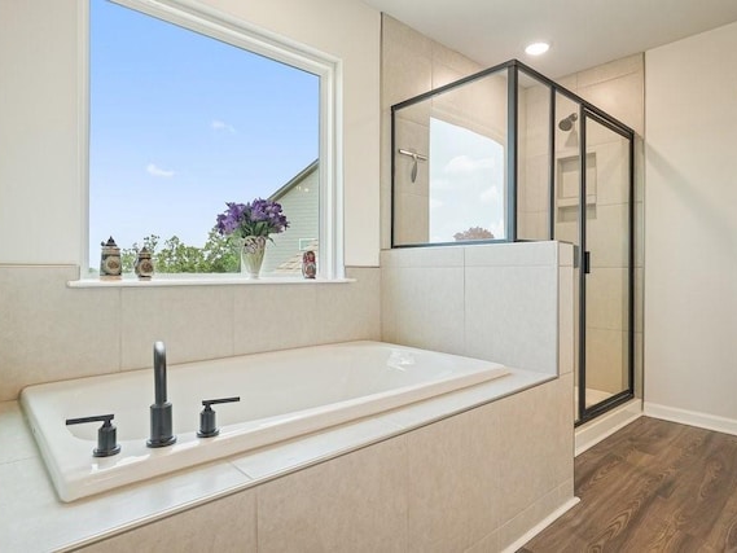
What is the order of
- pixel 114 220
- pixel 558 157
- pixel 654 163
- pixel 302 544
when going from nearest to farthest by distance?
1. pixel 302 544
2. pixel 114 220
3. pixel 558 157
4. pixel 654 163

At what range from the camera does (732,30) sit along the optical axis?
2.60m

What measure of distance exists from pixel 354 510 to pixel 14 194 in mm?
1563

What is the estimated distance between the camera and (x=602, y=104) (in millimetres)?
3164

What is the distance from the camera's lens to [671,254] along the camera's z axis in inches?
111

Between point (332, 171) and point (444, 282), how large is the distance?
0.90 meters

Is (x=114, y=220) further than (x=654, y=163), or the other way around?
(x=654, y=163)

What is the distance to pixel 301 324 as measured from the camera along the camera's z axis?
2.30 m

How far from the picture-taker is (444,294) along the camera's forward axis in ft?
7.47

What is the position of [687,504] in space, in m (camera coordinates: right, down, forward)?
(1.34, 0.96, 1.81)

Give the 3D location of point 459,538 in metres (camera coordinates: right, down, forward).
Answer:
(0.28, 0.82, 1.36)

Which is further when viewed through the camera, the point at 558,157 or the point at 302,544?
the point at 558,157

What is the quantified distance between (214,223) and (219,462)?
4.66 feet

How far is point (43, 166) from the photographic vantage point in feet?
5.33

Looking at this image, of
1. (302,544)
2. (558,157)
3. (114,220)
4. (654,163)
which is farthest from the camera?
(654,163)

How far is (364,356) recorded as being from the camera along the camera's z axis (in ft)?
7.25

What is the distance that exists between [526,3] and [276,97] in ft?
4.97

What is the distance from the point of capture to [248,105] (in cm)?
231

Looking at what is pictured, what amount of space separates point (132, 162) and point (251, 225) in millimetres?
578

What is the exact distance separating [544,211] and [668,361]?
159cm

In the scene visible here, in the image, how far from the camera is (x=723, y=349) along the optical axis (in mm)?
2627

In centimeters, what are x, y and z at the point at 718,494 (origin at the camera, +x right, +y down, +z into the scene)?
(153, 95, 188)

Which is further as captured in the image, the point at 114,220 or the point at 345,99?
the point at 345,99
